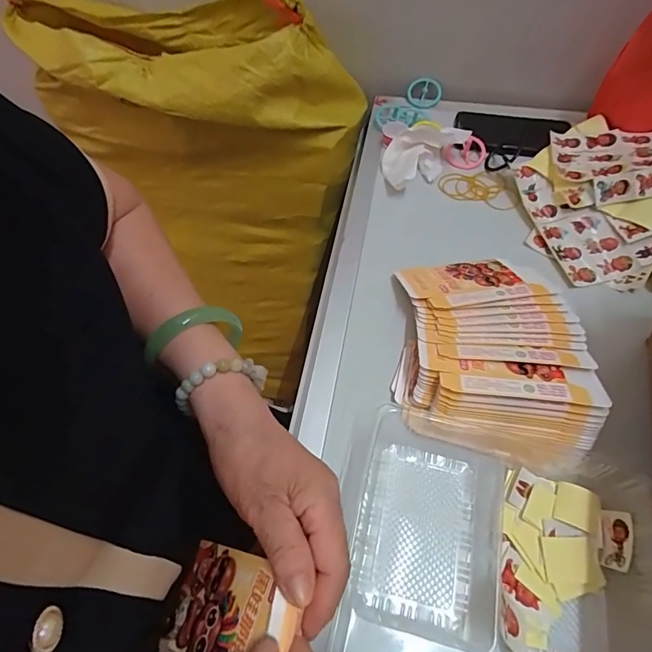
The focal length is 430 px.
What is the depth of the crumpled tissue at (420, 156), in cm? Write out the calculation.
Endpoints: (382, 133), (471, 133)
Physical size ~ 11.4 cm
Size in pixels = 471 - 382 = 89 px
Depth = focal length * physical size / size in pixels = 430 * 11.4 / 89 = 55.1 cm
